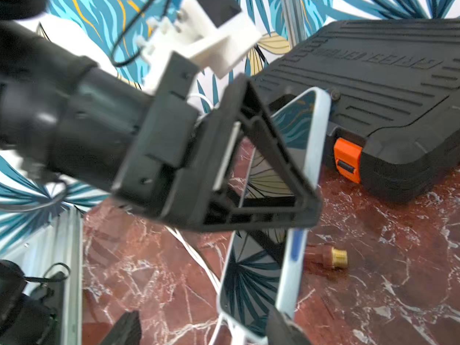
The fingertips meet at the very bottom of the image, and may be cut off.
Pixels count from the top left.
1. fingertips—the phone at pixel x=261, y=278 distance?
The separation between the fingertips and the phone at pixel x=261, y=278 measures 5.4 cm.
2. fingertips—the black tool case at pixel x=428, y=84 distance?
The separation between the fingertips and the black tool case at pixel x=428, y=84 measures 37.7 cm.
